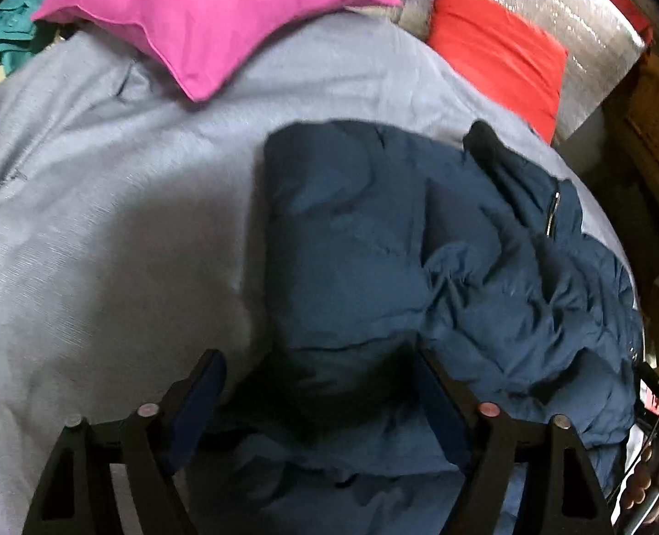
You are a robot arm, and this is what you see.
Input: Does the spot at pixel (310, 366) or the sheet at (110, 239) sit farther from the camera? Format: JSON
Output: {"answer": "sheet at (110, 239)"}
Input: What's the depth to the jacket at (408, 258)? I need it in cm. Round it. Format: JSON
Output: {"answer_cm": 13}
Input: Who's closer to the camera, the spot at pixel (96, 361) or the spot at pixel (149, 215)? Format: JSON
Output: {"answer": "spot at pixel (96, 361)"}
